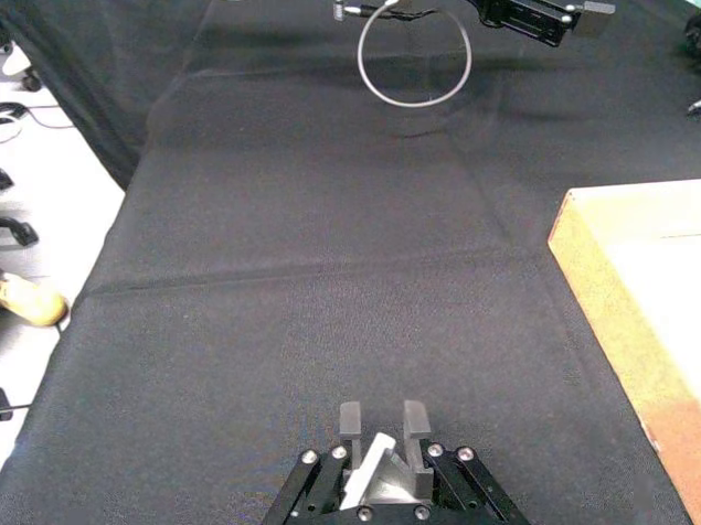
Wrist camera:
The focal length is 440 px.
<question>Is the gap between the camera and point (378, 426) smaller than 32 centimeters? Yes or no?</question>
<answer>Yes.</answer>
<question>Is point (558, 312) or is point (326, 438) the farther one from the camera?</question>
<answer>point (558, 312)</answer>
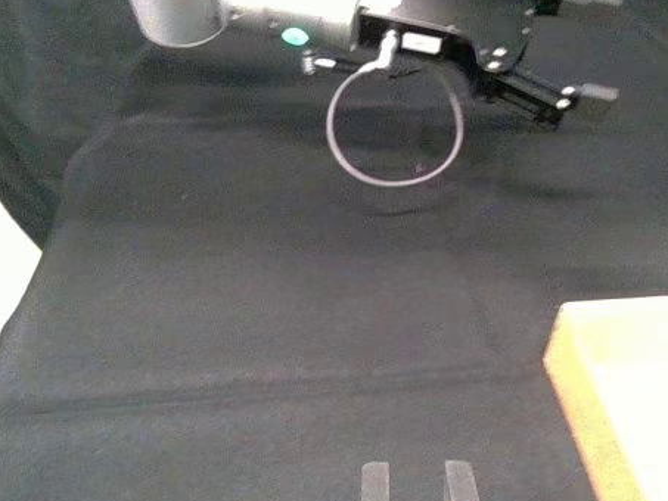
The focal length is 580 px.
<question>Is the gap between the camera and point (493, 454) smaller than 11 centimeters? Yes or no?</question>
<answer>No.</answer>
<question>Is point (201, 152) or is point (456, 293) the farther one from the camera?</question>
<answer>point (201, 152)</answer>
